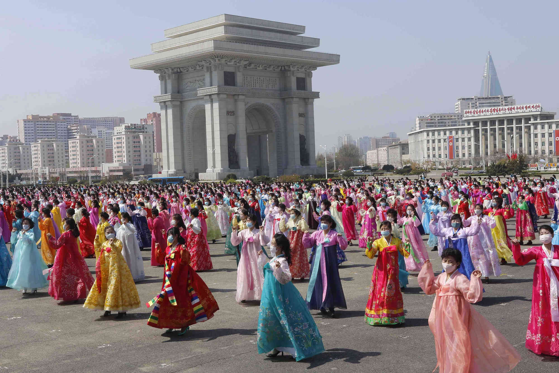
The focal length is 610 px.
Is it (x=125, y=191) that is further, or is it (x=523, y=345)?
(x=125, y=191)

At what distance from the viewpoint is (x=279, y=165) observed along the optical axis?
65312 mm

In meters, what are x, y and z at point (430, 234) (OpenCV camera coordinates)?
(3.72, 1.19, 15.05)

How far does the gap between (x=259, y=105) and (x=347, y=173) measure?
11785mm

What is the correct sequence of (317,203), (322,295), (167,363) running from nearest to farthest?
(167,363) → (322,295) → (317,203)

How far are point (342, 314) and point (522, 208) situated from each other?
8.73 m

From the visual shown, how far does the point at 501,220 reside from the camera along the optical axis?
41.5 ft

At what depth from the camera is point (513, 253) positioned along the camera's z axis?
688 centimetres

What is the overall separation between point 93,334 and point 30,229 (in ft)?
13.4

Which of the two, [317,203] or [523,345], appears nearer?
[523,345]

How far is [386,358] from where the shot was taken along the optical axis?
6598mm

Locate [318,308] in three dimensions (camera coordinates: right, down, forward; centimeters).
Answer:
(54, 169, 845)

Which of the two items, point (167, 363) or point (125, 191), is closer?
point (167, 363)

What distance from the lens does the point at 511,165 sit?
57844 millimetres

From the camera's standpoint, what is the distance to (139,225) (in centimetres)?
1722

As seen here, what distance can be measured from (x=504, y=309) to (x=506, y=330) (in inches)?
42.2

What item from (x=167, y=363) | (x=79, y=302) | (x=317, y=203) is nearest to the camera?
(x=167, y=363)

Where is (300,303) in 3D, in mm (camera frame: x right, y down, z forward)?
(235, 1302, 6773)

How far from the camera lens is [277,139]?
6494cm

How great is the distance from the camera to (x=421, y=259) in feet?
36.1

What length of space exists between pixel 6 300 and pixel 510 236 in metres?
13.2

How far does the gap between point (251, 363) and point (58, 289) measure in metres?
4.64

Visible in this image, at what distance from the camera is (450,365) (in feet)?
18.6
